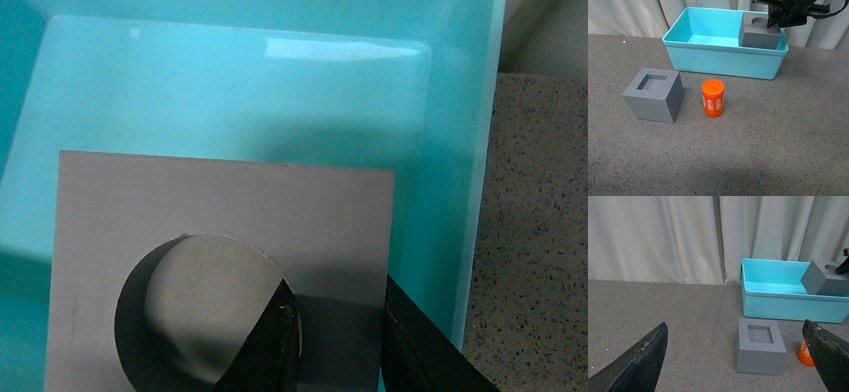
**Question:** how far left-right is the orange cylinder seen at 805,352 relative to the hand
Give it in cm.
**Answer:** Right 18.8cm

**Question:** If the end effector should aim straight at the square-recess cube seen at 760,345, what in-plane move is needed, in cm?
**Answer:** Right 7.4cm, down 17.8cm

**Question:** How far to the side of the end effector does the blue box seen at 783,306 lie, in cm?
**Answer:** Right 17.9cm

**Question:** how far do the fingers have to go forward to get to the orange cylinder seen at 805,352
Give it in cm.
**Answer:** ~17.4cm

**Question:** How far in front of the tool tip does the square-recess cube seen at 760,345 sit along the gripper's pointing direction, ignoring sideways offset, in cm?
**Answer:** ~15.2cm

